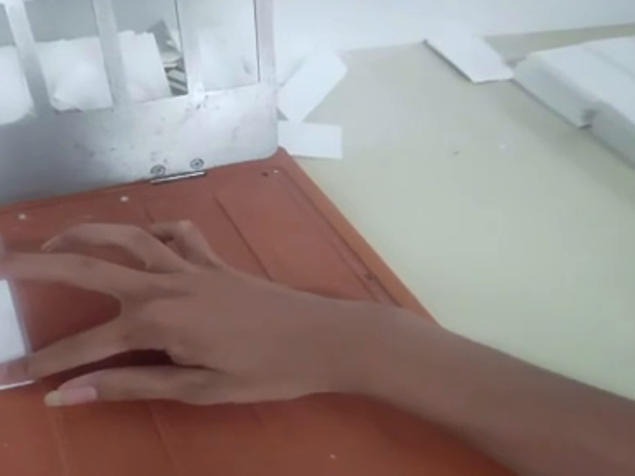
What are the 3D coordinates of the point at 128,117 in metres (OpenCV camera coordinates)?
(-0.106, -0.096, 0.291)

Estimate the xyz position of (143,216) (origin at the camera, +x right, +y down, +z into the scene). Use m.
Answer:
(-0.100, -0.018, 0.304)

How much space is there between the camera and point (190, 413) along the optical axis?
0.233 meters

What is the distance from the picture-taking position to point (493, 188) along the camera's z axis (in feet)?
1.387

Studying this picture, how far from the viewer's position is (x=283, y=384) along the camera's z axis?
0.229 m

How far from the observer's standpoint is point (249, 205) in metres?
0.332

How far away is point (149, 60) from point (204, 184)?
0.114 metres

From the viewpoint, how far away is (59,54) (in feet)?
1.008

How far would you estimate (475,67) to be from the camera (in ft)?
1.695

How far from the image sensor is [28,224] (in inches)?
10.80

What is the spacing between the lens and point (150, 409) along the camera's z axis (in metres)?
0.228

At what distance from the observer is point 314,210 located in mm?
341

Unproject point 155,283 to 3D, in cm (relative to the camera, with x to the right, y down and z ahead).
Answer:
(-7.0, 2.8, 22.9)
